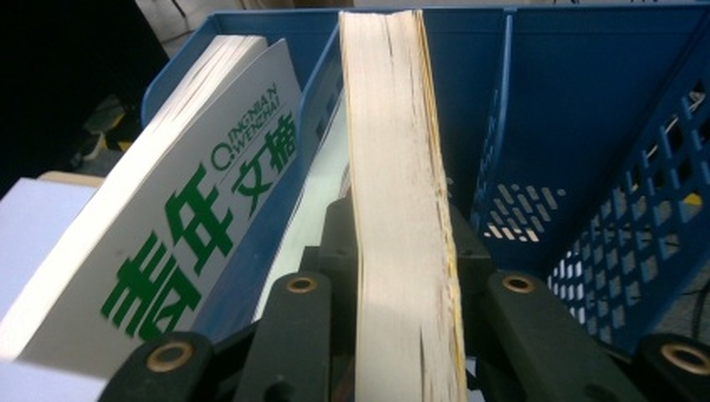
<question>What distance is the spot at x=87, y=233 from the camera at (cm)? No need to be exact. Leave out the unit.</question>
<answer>15</answer>
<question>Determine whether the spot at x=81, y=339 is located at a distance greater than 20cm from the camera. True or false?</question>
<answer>false</answer>
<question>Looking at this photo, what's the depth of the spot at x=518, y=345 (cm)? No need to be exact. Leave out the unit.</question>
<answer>6</answer>
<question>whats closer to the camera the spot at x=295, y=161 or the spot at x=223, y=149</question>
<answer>spot at x=223, y=149</answer>
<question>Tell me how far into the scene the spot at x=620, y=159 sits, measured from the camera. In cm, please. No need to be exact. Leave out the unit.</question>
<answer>22</answer>
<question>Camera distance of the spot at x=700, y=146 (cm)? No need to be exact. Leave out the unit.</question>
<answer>15</answer>
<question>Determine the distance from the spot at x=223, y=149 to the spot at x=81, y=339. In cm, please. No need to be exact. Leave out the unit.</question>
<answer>11</answer>
